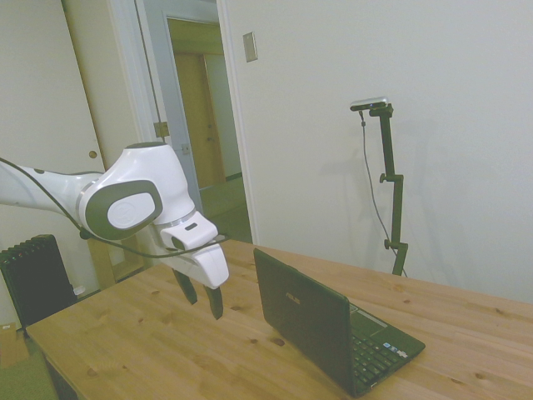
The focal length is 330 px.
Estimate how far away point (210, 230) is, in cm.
55.7
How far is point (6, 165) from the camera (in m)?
0.47
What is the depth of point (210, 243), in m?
0.56
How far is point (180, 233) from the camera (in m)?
0.55
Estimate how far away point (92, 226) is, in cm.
47.2
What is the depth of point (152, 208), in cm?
50.9
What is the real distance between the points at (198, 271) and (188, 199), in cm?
12.7
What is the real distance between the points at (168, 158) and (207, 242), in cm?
15.2
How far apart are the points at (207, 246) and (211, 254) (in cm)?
1.6
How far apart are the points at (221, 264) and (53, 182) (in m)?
0.30
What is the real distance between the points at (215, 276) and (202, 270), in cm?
2.5
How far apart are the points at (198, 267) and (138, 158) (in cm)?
20.6
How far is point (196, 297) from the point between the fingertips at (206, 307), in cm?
4.1
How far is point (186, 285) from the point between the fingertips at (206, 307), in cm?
6.2
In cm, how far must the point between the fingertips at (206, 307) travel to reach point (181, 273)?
8.7
